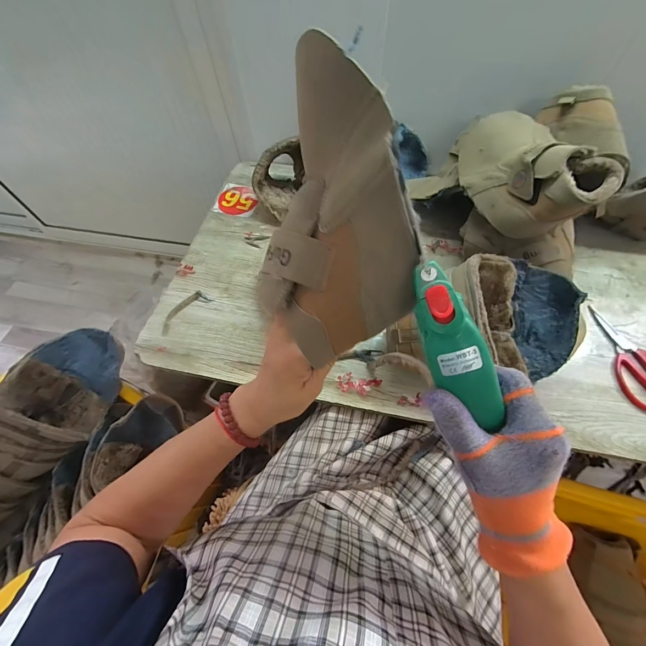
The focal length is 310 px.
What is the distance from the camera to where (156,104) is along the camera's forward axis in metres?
1.673

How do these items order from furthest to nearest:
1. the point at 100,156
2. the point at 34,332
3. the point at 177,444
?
1. the point at 100,156
2. the point at 34,332
3. the point at 177,444

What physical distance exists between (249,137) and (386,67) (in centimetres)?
36.5

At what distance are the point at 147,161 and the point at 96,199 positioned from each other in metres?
0.378

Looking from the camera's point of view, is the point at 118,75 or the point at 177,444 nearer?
the point at 177,444

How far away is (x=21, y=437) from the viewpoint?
573 millimetres

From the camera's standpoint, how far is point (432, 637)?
0.217 m

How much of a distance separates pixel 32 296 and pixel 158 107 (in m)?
1.185

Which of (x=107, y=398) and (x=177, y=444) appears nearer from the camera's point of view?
(x=177, y=444)

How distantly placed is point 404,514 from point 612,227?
725 millimetres

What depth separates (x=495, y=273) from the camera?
1.501 ft

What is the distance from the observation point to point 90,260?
1.479 metres

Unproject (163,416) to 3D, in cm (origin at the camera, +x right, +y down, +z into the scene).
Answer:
(-29.9, 17.5, 57.7)

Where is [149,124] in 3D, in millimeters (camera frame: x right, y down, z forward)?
(-978, -1120, 1735)

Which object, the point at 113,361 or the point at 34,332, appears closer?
the point at 113,361

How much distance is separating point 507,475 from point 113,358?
2.349 ft

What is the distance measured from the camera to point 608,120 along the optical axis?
50.5 cm

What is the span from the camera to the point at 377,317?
232mm

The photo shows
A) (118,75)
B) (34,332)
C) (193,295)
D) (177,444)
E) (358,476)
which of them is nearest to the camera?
(177,444)

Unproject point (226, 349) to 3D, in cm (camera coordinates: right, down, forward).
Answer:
(-17.0, 4.7, 53.9)

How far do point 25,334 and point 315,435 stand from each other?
60.00 inches

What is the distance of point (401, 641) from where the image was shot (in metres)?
0.205

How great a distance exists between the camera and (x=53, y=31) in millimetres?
1237
